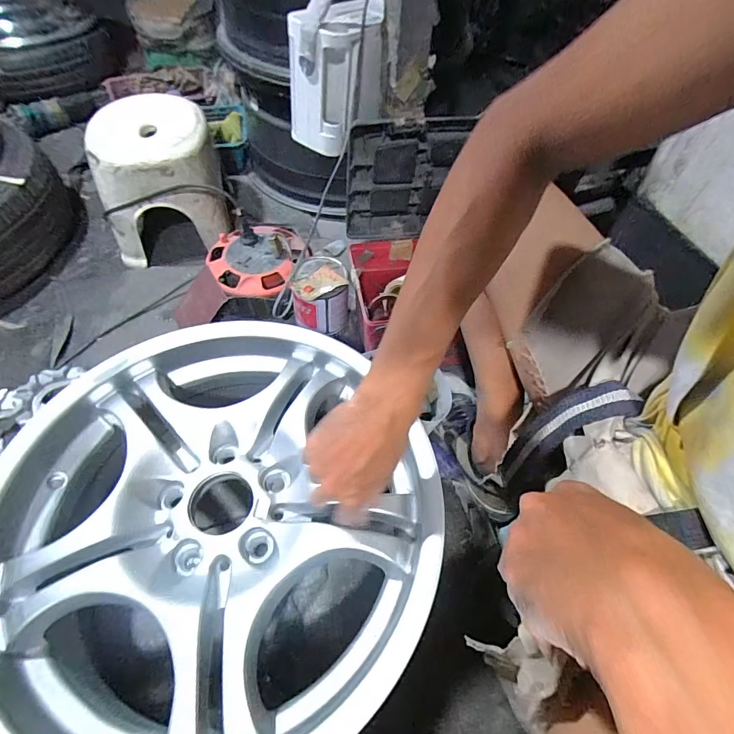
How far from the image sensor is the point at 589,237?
1.365 ft

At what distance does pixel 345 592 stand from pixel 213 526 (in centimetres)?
21.0

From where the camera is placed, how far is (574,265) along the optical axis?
16.41 inches

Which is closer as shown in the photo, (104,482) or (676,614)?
(676,614)

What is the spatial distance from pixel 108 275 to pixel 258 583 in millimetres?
726

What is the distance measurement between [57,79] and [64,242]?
54.0 cm

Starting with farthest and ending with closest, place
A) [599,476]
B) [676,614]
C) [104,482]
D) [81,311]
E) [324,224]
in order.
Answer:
[324,224], [81,311], [104,482], [599,476], [676,614]

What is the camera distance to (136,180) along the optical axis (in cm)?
69.8

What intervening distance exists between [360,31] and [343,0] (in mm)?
87

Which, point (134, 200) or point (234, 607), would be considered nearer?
point (234, 607)

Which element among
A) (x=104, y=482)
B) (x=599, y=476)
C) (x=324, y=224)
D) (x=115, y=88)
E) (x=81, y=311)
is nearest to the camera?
(x=599, y=476)

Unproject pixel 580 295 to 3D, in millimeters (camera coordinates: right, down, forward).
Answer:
(221, -74, 416)

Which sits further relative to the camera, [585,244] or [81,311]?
[81,311]

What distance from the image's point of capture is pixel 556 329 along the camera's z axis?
42.6 cm

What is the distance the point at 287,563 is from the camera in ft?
1.262

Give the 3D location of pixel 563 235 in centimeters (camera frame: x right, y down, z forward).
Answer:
(20.4, -13.6, 41.8)

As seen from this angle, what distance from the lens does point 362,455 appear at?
1.112 ft

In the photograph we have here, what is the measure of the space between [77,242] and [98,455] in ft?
1.908

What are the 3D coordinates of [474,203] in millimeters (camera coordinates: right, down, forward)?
(78, -119, 293)

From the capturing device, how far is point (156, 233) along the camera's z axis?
2.867 ft

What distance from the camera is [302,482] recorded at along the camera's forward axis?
1.444ft

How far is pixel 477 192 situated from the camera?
29.1cm

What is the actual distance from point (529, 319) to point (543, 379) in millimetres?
66
